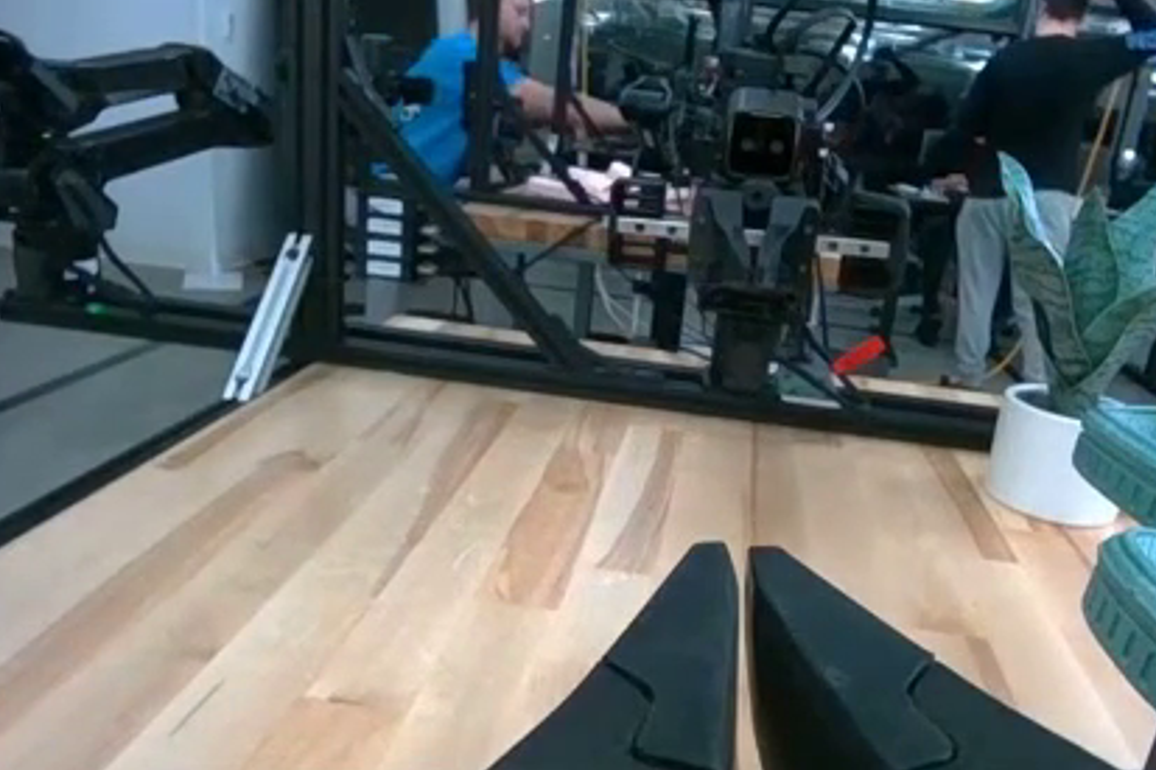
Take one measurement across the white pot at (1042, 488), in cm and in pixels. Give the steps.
True span ≈ 9.7 cm
Opposite edges: (1006, 393), (1061, 521)
Apparent span = √((1061 − 1006)² + (521 − 393)²) = 139 px
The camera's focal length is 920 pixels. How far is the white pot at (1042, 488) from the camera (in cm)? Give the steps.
Distance from the camera = focal length × true span ÷ apparent span = 920 × 9.7 ÷ 139 = 64.2 cm
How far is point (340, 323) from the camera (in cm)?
77.0
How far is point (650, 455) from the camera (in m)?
0.67
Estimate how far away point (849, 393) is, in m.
0.78
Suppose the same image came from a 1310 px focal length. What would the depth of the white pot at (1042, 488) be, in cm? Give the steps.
Distance from the camera = focal length × true span ÷ apparent span = 1310 × 9.7 ÷ 139 = 91.4 cm
